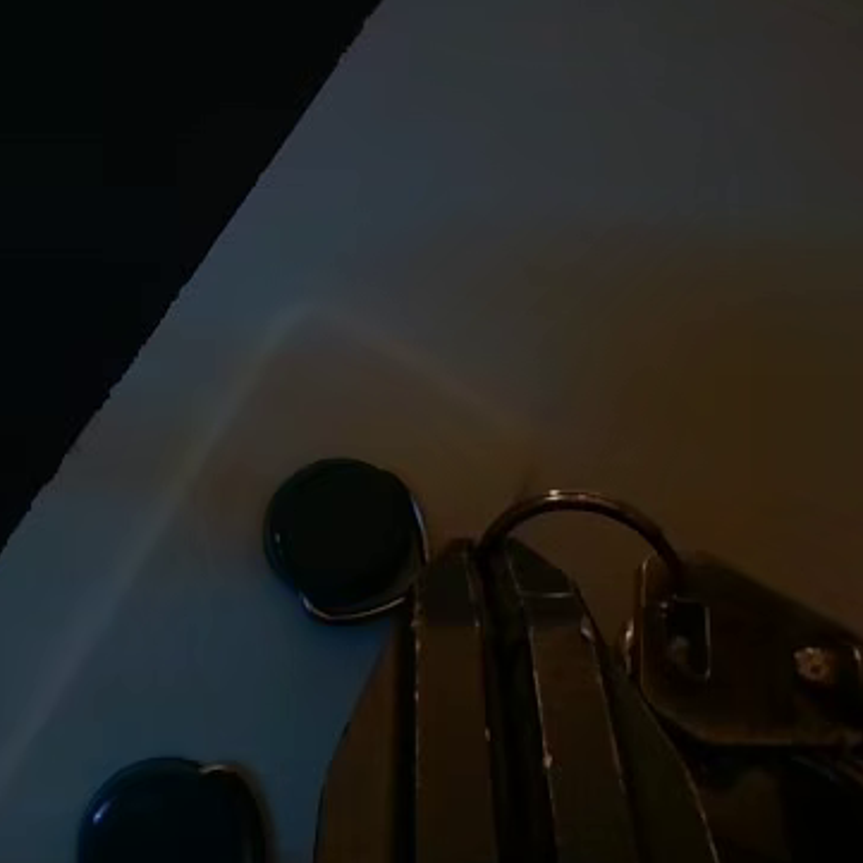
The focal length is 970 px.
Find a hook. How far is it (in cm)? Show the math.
Location: (345, 531)
Opposite edges: (320, 463), (371, 617)
Size in pixels = √((371 - 320)² + (617 - 463)²) = 162 px
Real size ≈ 2.1 cm
Depth = focal length · real size / size in pixels = 970 · 2.1 / 162 = 12.6 cm
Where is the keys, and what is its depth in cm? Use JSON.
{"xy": [790, 694], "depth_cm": 10.7}
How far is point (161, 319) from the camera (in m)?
0.134
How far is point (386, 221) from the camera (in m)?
0.146
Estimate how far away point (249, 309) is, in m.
0.136
